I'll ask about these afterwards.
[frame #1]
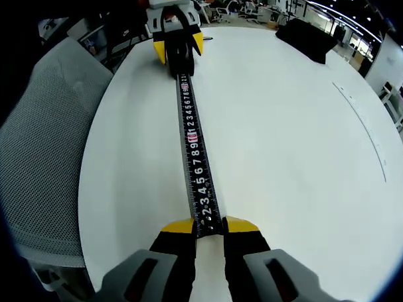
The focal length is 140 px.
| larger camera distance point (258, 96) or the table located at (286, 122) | point (258, 96) |
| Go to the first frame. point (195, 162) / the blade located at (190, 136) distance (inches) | 1.3 |
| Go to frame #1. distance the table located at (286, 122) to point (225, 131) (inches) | 3.6 |
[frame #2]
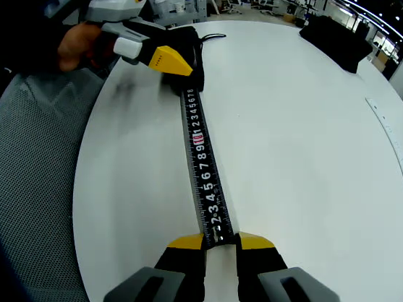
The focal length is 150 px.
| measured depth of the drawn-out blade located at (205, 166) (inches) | 5.5 |
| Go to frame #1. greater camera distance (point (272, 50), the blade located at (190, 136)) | point (272, 50) |
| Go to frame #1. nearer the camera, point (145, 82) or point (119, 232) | point (119, 232) |
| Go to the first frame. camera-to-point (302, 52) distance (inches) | 11.5 |
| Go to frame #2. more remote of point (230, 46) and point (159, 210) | point (230, 46) |
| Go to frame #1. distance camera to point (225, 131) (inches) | 6.7 |
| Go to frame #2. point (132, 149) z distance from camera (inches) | 6.8 |
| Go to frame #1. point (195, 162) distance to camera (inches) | 5.8 |
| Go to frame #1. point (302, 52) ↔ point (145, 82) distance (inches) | 19.5 |
